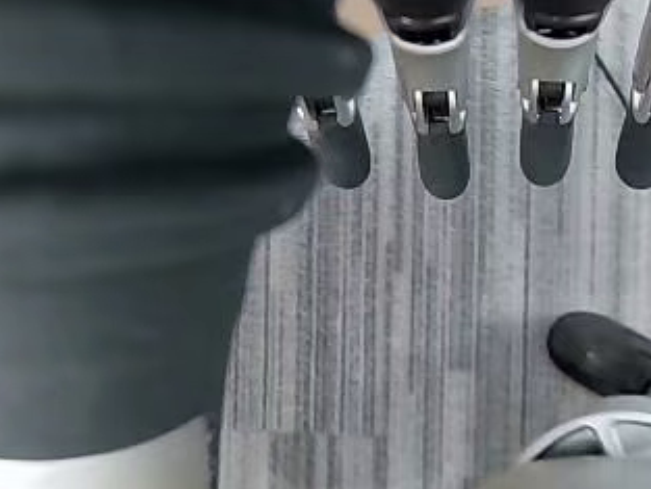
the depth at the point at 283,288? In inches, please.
25.7 in
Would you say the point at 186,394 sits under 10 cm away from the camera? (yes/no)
yes
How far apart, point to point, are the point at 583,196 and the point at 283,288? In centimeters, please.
29.5 cm
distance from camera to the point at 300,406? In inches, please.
25.1 in
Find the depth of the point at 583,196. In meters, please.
0.580 m
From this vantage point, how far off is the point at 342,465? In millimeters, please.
620 mm
